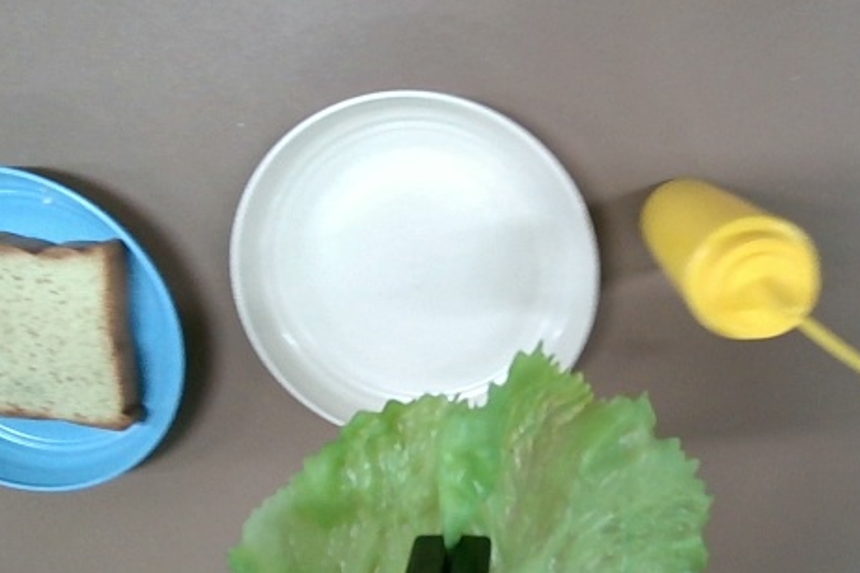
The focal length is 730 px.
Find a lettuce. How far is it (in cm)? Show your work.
Position in the image: (592, 506)
Edges: (263, 505), (709, 501)
Span in pixels = √((709 − 263)² + (505 − 501)²) = 446 px
Physical span ≈ 10.3 cm
Depth = focal length × physical span / span in pixels = 730 × 10.3 / 446 = 16.9 cm
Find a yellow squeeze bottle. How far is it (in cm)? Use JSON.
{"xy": [741, 264], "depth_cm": 25.6}
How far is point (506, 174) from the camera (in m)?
0.39
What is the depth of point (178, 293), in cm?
42.8
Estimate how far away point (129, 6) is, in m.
0.38
